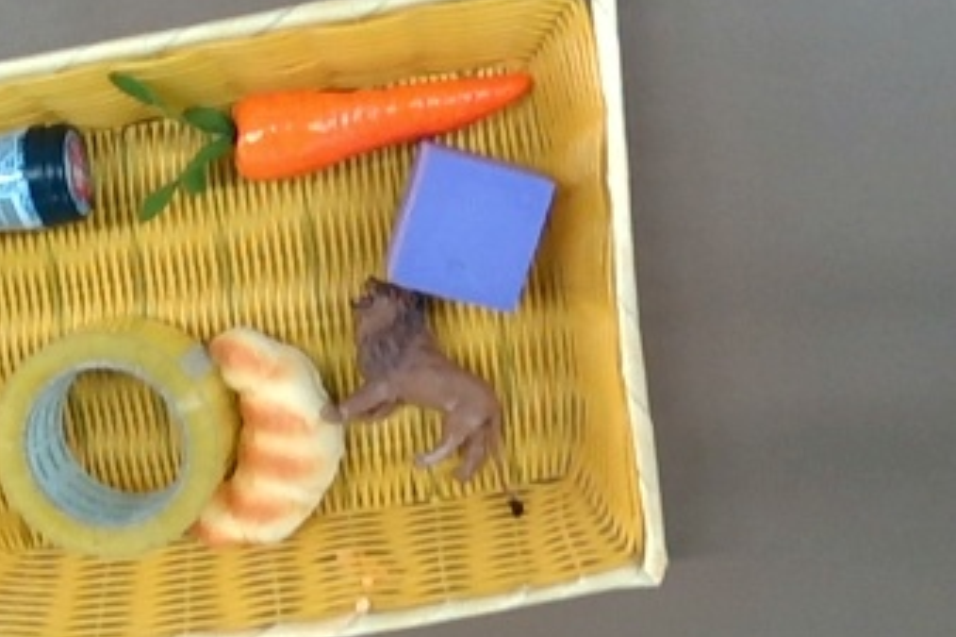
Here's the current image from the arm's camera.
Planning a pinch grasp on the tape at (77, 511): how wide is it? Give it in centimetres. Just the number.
11.7
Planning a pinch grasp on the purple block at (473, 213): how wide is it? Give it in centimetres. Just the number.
6.2
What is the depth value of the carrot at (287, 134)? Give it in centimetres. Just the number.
50.5
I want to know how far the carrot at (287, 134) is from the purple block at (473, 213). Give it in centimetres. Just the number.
9.4
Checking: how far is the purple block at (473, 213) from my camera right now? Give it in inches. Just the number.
19.2
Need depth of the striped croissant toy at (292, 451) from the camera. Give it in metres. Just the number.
0.540
